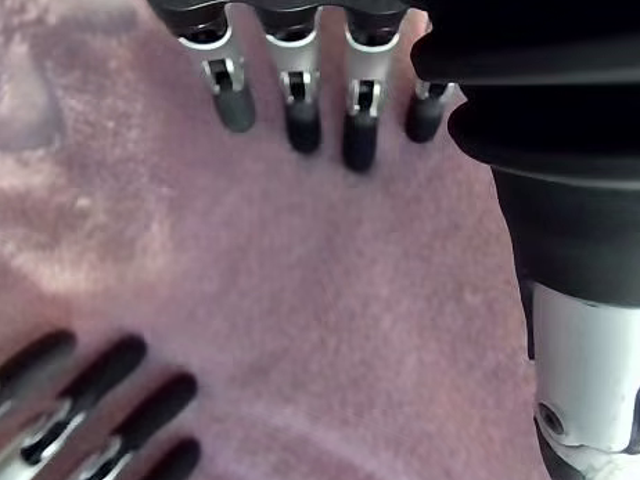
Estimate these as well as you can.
- Distance, the surface at 455,132 to the surface at 637,370? Answer in centimetres. Answer in JSON.
- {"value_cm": 5.1}
- What's the camera depth reading for the surface at 596,251? Answer in centimetres. Answer in JSON.
- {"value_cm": 6.0}
- What distance is the surface at 608,298 from the camera at? Answer in centimetres. Answer in JSON.
- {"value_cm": 6.5}
- camera to the surface at 637,370 distance pls
Answer in centimetres. Answer in JSON.
- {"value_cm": 7.0}
